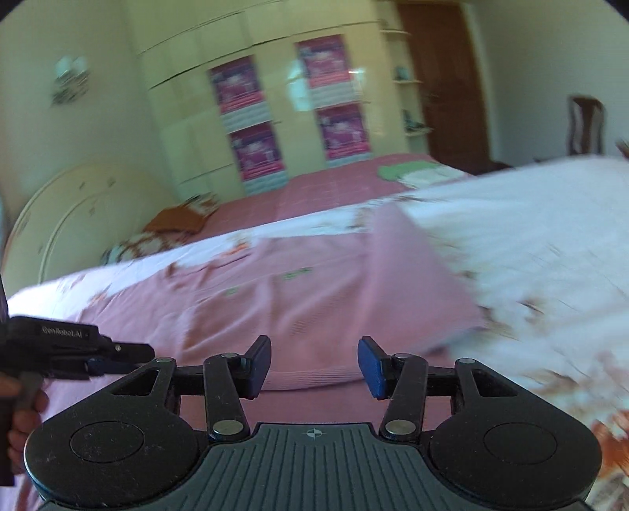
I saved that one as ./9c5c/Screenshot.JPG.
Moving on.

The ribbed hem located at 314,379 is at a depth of 7.5 inches.
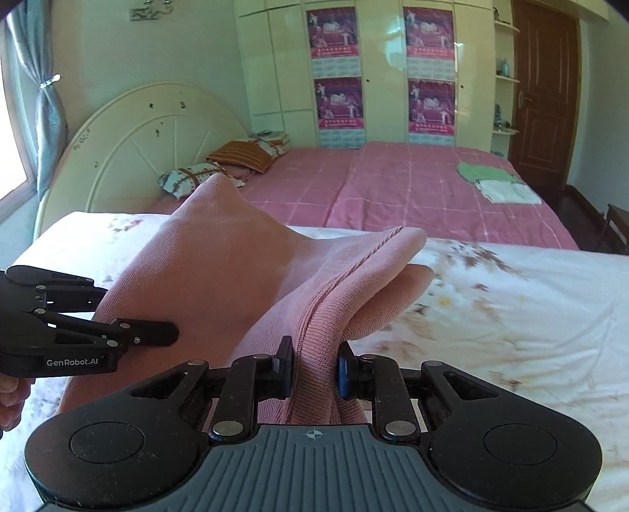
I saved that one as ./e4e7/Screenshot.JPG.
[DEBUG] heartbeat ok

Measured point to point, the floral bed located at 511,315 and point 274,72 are 96.2 inches apart.
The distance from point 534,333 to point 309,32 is 95.3 inches.
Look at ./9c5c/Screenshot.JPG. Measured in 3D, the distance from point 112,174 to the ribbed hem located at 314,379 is 75.1 inches.
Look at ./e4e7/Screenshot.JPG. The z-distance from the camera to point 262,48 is 72.9 inches.
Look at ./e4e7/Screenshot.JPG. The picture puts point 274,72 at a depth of 78.3 inches.
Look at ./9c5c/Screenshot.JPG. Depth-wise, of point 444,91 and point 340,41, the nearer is point 340,41.
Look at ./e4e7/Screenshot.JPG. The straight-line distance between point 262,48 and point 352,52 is 28.5 inches.
